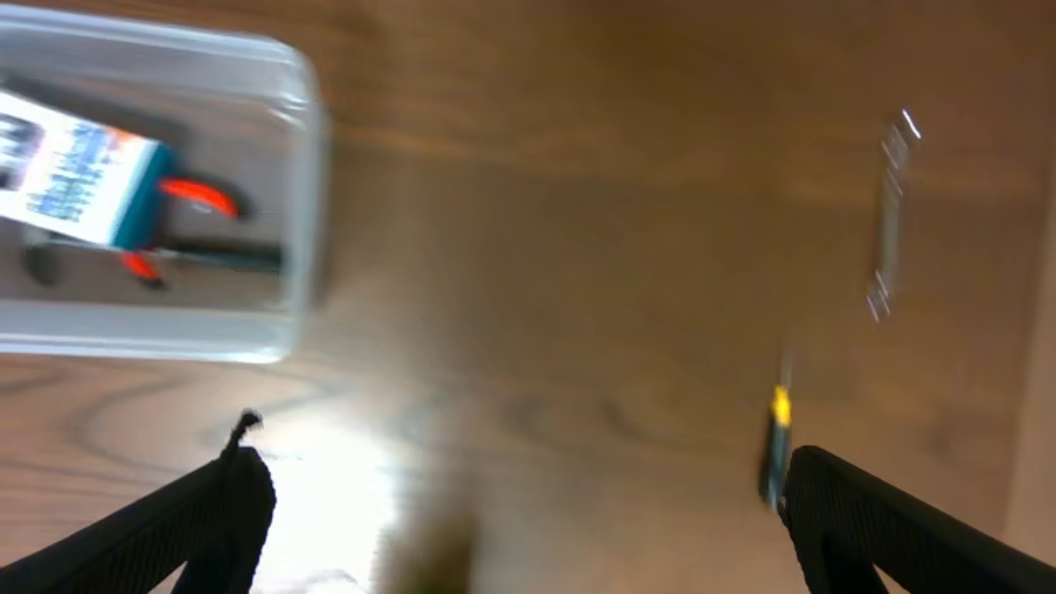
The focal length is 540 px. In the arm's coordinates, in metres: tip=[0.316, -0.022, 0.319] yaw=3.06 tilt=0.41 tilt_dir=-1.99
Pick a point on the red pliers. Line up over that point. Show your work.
Red pliers: at (203, 195)
Going straight down, the gripper lands at: (465, 319)
Offset right in the image ≈ -0.189 m
Offset up in the image ≈ 0.092 m
Image right, in the arm's axes = (cos(yaw), sin(yaw)) = (cos(3.06), sin(3.06)) = (-0.997, 0.082)
Image up, in the arm's axes = (-sin(yaw), cos(yaw)) = (-0.082, -0.997)
Move = offset right · image right + offset up · image up = -0.189 · (-0.997, 0.082) + 0.092 · (-0.082, -0.997) = (0.181, -0.107) m
Target = tip + move = (0.316, -0.022) + (0.181, -0.107) = (0.497, -0.129) m
Distance to move = √(0.181² + (-0.107)²) = 0.210 m
Lined up to begin with (within 0.02 m)? 0.210 ≥ 0.02, so no
